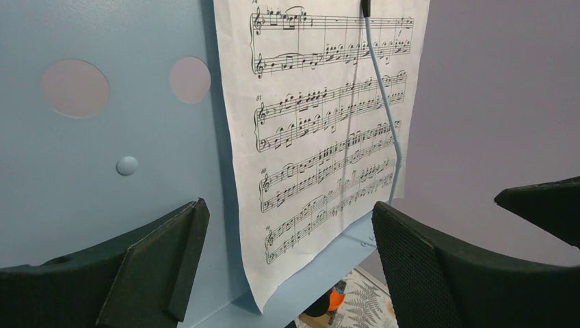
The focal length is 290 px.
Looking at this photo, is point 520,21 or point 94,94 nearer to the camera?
point 94,94

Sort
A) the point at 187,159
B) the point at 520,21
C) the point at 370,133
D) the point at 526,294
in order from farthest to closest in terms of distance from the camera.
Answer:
the point at 520,21 > the point at 370,133 > the point at 187,159 > the point at 526,294

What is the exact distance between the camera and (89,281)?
0.064 meters

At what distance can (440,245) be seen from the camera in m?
0.086

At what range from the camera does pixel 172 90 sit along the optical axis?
12.5cm

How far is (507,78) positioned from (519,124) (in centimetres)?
9.1

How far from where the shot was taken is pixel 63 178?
0.349 feet

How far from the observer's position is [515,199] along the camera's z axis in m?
0.223

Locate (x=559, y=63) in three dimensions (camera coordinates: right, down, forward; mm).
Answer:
(457, -178, 497)

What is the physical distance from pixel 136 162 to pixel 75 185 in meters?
0.023

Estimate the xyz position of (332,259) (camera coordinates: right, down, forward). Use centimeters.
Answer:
(3.4, 7.6, 24.3)

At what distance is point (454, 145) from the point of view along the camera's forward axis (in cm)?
64.7

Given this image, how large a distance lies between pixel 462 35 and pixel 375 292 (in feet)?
2.134

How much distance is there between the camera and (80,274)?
61 millimetres

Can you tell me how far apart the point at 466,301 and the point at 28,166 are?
0.137 metres

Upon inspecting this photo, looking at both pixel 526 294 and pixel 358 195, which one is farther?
pixel 358 195

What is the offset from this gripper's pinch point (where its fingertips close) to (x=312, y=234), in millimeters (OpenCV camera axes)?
(19, 35, 84)

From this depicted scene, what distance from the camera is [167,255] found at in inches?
4.08

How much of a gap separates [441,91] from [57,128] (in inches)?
26.67

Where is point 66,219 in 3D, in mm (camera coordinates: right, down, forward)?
(-86, 20, 111)

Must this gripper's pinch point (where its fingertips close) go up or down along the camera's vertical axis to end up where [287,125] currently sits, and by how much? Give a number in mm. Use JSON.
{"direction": "up", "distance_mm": 44}

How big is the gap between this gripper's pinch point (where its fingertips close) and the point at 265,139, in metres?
0.041

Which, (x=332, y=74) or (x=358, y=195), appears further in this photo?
(x=358, y=195)

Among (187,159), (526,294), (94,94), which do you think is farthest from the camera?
(187,159)

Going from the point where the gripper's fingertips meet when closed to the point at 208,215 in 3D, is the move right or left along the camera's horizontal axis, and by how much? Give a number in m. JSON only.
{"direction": "left", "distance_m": 0.041}

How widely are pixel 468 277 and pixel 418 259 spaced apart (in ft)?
0.084

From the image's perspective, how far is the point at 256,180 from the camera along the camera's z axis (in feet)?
0.561
